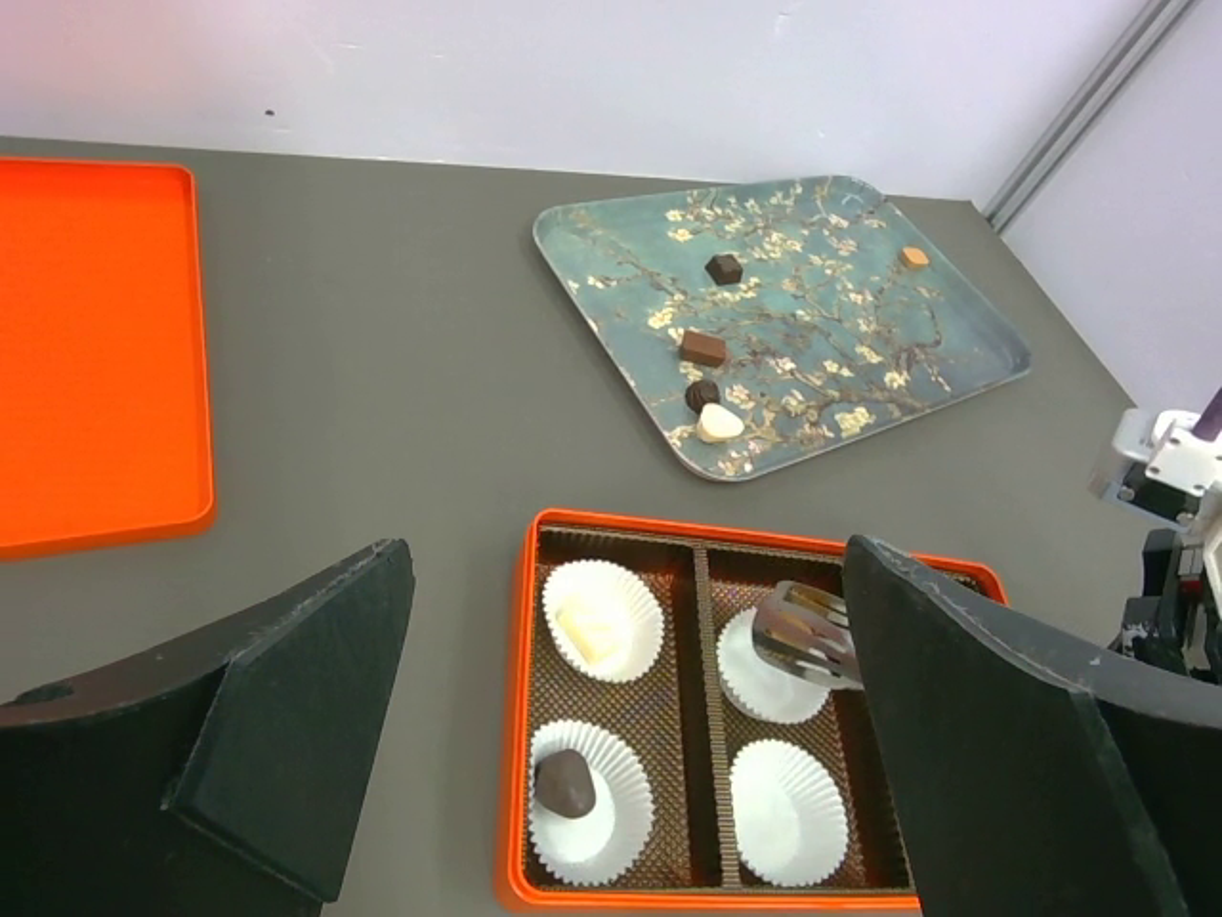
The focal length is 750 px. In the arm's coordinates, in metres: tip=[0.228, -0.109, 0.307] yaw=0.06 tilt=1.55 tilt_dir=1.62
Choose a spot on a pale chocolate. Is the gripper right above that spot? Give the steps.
Pale chocolate: at (596, 621)
Going straight down, the gripper lands at: (466, 848)
Offset right in the picture ≈ 0.058 m
Offset up in the picture ≈ 0.123 m
Picture right, in the arm's axes = (cos(yaw), sin(yaw)) = (cos(0.06), sin(0.06)) = (0.998, 0.060)
Picture up, in the arm's axes = (-sin(yaw), cos(yaw)) = (-0.060, 0.998)
Move = offset right × picture right + offset up × picture up = 0.058 × (0.998, 0.060) + 0.123 × (-0.060, 0.998) = (0.051, 0.126) m
Target = tip + move = (0.228, -0.109) + (0.051, 0.126) = (0.279, 0.017) m
Length of the move = √(0.051² + 0.126²) = 0.136 m
Lined up (within 0.02 m)? 0.136 ≥ 0.02, so no
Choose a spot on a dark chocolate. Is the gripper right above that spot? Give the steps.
Dark chocolate: at (566, 784)
Going straight down, the gripper lands at: (466, 848)
Offset right in the picture ≈ 0.044 m
Offset up in the picture ≈ 0.028 m
Picture right, in the arm's axes = (cos(yaw), sin(yaw)) = (cos(0.06), sin(0.06)) = (0.998, 0.060)
Picture up, in the arm's axes = (-sin(yaw), cos(yaw)) = (-0.060, 0.998)
Move = offset right × picture right + offset up × picture up = 0.044 × (0.998, 0.060) + 0.028 × (-0.060, 0.998) = (0.042, 0.031) m
Target = tip + move = (0.228, -0.109) + (0.042, 0.031) = (0.270, -0.078) m
Length of the move = √(0.042² + 0.031²) = 0.052 m
Lined up (within 0.02 m)? 0.052 ≥ 0.02, so no
